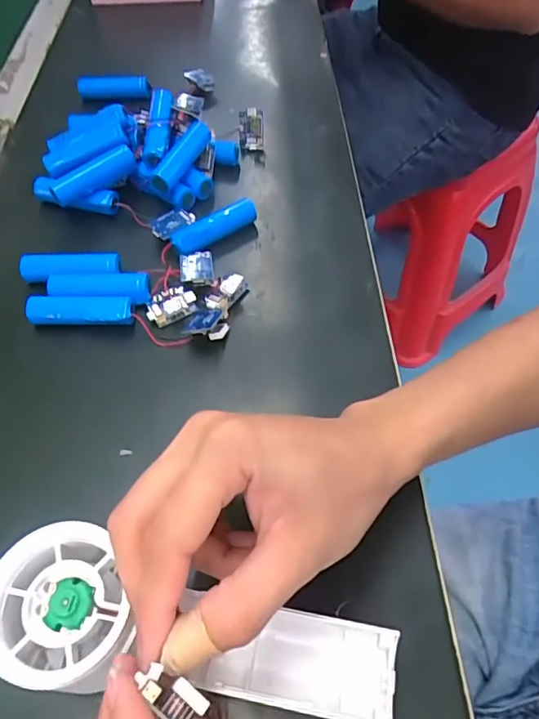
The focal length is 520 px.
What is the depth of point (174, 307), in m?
0.34
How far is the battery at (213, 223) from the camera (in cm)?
37.9
